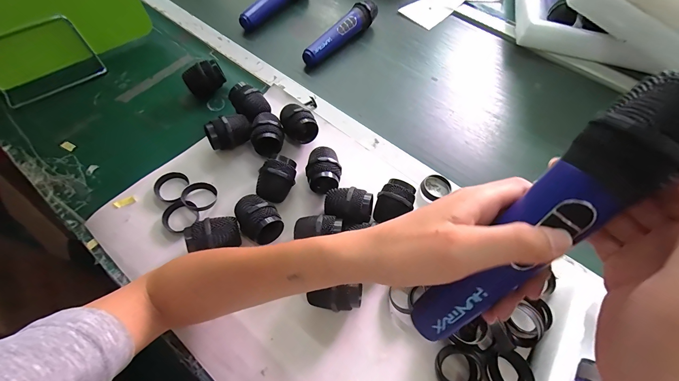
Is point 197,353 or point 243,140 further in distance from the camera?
point 243,140

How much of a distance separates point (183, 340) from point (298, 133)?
295 mm

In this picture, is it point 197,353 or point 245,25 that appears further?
point 245,25

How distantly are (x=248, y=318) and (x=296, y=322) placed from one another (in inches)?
2.21

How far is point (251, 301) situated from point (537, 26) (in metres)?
0.70

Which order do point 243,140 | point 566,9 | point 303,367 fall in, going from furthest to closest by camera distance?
point 566,9
point 243,140
point 303,367

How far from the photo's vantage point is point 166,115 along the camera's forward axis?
492 millimetres

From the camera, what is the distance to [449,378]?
311 millimetres

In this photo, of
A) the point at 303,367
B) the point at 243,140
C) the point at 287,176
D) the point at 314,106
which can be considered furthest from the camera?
the point at 314,106

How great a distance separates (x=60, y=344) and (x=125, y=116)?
0.40 meters

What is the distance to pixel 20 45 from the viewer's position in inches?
19.92

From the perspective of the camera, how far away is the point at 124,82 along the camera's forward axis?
19.84 inches

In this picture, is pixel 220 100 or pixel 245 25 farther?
pixel 245 25

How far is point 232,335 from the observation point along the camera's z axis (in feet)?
1.07

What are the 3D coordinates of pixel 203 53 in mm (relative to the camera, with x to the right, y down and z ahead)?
(-254, -256, 539)

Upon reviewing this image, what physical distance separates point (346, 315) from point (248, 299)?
0.13 m

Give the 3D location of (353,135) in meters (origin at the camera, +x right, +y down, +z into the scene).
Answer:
(0.022, -0.087, 0.459)

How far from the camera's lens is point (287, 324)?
33.2cm

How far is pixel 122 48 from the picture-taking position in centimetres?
55.0

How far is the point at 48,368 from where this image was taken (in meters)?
0.19

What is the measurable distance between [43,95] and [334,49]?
515 millimetres

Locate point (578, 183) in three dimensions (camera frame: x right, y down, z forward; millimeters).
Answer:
(131, -4, 158)

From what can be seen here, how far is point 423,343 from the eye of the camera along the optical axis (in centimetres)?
32.4
